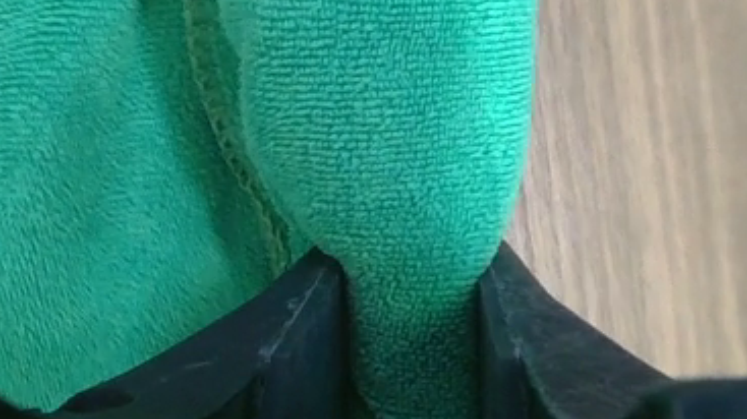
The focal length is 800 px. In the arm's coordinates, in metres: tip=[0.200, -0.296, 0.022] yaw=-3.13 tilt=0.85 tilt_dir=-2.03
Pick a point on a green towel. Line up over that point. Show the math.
Green towel: at (78, 108)
Going straight down, the gripper lands at: (376, 228)
Error right in the image ~ -0.055 m
Error up in the image ~ 0.028 m
Image right, in the arm's axes = (cos(yaw), sin(yaw)) = (cos(-3.13), sin(-3.13)) = (-1.000, -0.012)
Image up, in the arm's axes = (-sin(yaw), cos(yaw)) = (0.012, -1.000)
Move = error right * image right + error up * image up = -0.055 * (-1.000, -0.012) + 0.028 * (0.012, -1.000) = (0.055, -0.027) m
New position = tip + move = (0.200, -0.296) + (0.055, -0.027) = (0.255, -0.323) m
Length of the move = sqrt(0.055**2 + (-0.027)**2) = 0.061 m
Already lined up (within 0.02 m)? 0.061 >= 0.02, so no
